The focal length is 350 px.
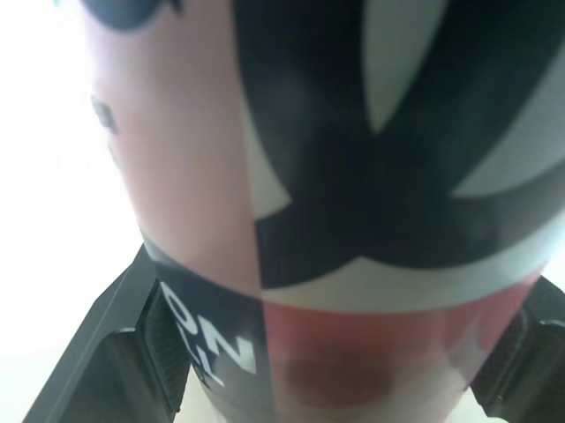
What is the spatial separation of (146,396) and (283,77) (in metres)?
0.060

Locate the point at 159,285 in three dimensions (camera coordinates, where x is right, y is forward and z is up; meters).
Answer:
(-0.023, 0.065, -0.014)

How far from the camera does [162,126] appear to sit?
0.141 ft

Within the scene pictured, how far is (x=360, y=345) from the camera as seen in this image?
0.053 metres

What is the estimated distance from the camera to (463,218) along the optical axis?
0.136 feet

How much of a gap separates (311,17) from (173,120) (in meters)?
0.020

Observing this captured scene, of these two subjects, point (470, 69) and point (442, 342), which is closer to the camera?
point (470, 69)

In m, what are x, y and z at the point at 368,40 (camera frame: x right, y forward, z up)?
(0.008, 0.032, 0.016)

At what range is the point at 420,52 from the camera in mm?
32

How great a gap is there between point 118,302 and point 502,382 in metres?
0.071

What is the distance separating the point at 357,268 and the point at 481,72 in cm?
2.5

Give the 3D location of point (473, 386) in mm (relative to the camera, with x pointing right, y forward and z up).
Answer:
(37, 69, -35)

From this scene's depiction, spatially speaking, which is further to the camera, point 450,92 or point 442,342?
point 442,342

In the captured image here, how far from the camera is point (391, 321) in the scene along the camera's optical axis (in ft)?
0.164

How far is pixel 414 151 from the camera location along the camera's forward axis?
0.121ft

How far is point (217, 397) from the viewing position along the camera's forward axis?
0.221ft

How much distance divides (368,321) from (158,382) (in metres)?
0.041

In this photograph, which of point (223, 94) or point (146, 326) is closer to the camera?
point (223, 94)

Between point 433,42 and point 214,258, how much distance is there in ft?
0.123

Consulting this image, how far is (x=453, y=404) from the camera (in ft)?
0.228

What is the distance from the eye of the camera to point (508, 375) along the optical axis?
0.204ft
